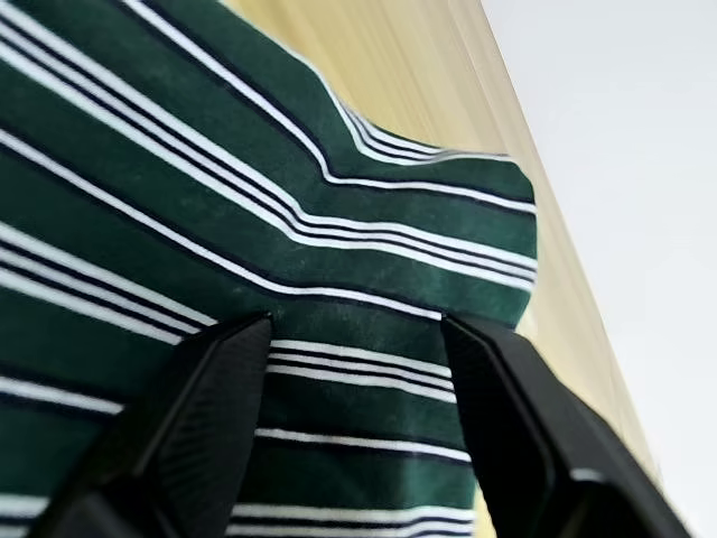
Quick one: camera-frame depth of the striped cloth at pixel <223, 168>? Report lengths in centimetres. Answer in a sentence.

That's 9.9 centimetres.

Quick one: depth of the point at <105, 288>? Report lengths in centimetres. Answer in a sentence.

That's 8.0 centimetres.

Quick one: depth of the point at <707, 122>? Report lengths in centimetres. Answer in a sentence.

That's 41.8 centimetres.

